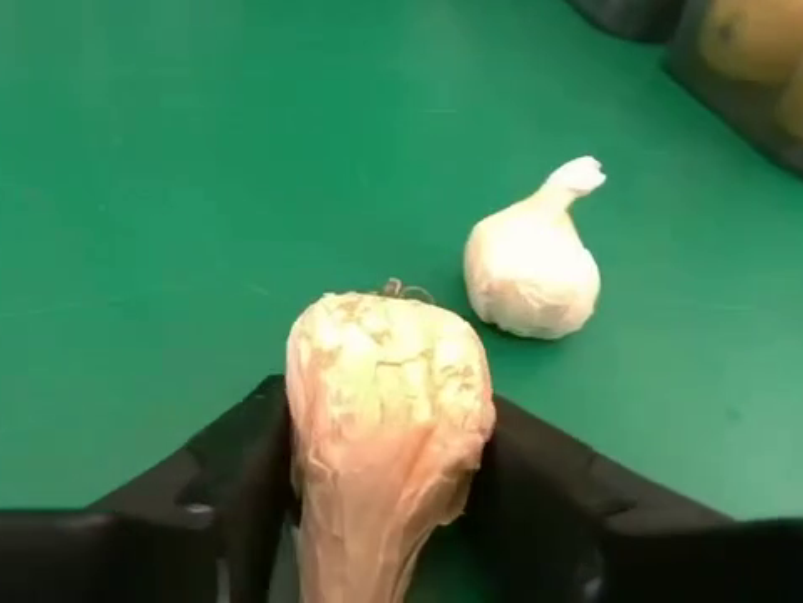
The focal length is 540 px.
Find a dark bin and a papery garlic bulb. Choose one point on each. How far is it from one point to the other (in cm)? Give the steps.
Dark bin: pixel (763, 56), depth ~ 20.6 cm
Papery garlic bulb: pixel (387, 374), depth ~ 8.7 cm
Gap in the image plane ~ 19.1 cm
Depth gap = 20.6 - 8.7 = 11.9 cm
Straight-line distance = sqrt(gap in the image plane**2 + depth gap**2) = sqrt(19.1**2 + 11.9**2) = 22.5 cm
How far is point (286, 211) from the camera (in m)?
0.15
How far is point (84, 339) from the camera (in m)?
0.11
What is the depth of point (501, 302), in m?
0.12
